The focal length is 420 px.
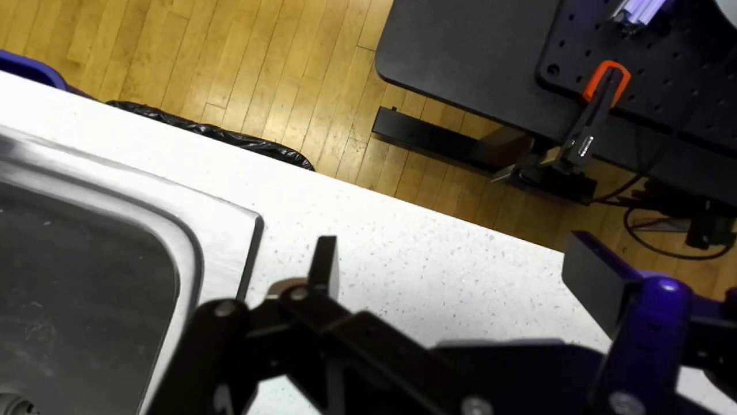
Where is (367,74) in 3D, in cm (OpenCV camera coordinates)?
(-1.1, -40.1, 125.9)

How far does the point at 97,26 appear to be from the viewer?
49.41 inches

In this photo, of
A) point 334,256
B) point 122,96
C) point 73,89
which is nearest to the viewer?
point 334,256

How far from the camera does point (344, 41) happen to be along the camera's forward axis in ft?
4.123

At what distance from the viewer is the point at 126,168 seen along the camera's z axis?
31.1cm

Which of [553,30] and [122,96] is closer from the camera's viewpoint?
[553,30]

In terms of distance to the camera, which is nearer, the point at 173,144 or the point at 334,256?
the point at 334,256

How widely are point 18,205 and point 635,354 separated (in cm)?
38.9

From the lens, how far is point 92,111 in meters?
0.311

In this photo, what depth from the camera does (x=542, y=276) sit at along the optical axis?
0.320 meters

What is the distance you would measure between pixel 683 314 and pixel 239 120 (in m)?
1.285

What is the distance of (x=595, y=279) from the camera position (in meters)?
0.138

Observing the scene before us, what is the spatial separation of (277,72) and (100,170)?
102.6 centimetres

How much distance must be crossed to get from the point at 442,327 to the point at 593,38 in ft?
0.955

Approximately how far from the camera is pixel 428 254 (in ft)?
1.043

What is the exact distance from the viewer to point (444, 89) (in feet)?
1.306

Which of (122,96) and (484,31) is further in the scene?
(122,96)

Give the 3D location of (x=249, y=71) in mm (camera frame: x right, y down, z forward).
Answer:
(-364, -408, 1260)

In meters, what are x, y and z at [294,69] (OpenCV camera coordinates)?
(-0.229, -0.415, 1.260)

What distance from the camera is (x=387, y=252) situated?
0.316m

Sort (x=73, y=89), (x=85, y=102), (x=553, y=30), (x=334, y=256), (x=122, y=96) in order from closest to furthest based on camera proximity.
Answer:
1. (x=334, y=256)
2. (x=85, y=102)
3. (x=553, y=30)
4. (x=73, y=89)
5. (x=122, y=96)

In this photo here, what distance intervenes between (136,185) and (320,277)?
245 millimetres

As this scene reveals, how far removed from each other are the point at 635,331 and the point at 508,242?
23.4 cm
